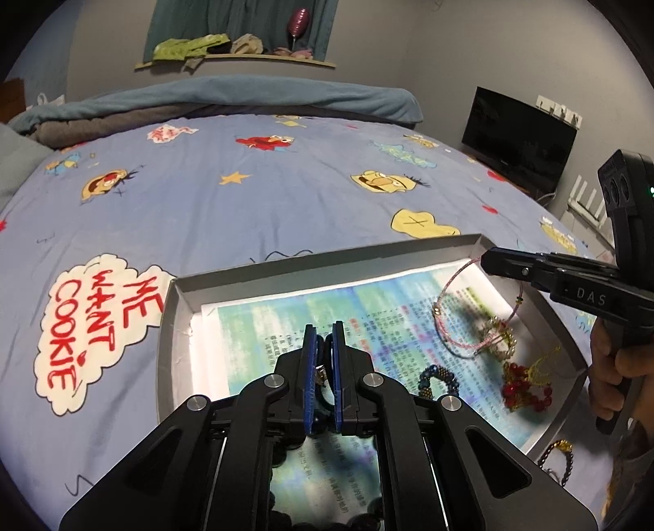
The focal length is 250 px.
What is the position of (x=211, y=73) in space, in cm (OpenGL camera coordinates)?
(-87.8, 148.7, -131.8)

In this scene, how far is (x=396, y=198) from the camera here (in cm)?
35.3

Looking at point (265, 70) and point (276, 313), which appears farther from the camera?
point (265, 70)

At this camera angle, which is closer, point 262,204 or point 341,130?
point 262,204

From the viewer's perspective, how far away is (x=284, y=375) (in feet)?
0.28

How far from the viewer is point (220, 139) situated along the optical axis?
472mm

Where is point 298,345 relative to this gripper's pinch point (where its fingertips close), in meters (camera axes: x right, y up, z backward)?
(-0.019, -0.014, -0.027)

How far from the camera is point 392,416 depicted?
6.2 cm

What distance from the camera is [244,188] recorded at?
314 mm

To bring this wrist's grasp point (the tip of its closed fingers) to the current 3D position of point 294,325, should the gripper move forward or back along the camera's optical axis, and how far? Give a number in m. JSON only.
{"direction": "forward", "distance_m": 0.038}

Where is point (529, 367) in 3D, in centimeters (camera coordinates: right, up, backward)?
(17.9, -8.6, -15.8)

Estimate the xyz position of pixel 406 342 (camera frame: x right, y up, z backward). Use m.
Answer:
(0.057, -0.052, -0.170)

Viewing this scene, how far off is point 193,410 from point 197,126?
751 mm

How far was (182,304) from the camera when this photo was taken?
148mm

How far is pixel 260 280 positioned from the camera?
16.9 cm

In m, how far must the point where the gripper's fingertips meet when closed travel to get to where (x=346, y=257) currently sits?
0.07

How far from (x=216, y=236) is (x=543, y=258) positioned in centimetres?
28.3

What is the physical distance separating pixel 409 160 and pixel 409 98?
2.177ft

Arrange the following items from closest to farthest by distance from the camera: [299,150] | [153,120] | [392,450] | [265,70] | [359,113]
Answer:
[392,450] < [299,150] < [153,120] < [359,113] < [265,70]

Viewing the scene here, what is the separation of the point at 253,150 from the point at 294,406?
1.562ft

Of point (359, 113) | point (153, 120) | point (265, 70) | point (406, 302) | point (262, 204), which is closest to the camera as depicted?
point (406, 302)

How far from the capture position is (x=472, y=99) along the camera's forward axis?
1.28 meters

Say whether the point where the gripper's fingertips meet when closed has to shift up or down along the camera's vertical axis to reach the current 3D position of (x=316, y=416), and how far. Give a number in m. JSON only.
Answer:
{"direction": "down", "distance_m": 0.043}

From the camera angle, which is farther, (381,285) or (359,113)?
(359,113)

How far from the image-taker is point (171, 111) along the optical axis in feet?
1.95

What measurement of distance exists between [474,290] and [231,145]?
0.50m

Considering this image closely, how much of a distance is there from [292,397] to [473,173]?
2.410ft
